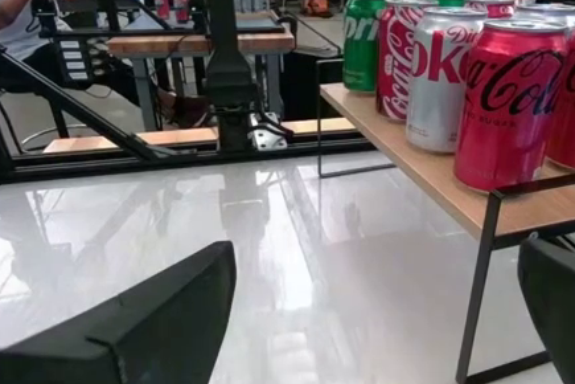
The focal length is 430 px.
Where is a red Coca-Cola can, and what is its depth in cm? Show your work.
Position in the image: (517, 54)
Endpoints: (466, 98), (551, 112)
Apparent size = sqrt((551 - 466)**2 + (112 - 98)**2) = 86 px
Actual size ~ 5.7 cm
Distance from the camera = focal length * actual size / apparent size = 430 * 5.7 / 86 = 28.5 cm
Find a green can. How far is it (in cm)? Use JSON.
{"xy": [368, 1], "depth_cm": 51.4}
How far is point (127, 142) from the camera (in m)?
0.687
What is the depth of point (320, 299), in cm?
44.7
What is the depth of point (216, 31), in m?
0.641
